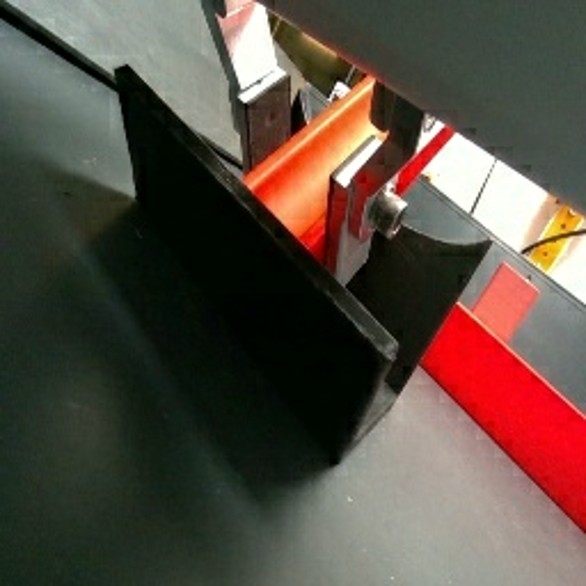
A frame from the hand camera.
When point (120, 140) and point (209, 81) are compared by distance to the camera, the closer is point (120, 140).
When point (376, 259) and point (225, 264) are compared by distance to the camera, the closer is point (225, 264).
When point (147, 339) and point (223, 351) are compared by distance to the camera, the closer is point (147, 339).
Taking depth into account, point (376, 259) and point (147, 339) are 0.118m apart.
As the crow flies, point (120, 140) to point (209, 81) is 0.234m.
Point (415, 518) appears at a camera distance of 0.118m.
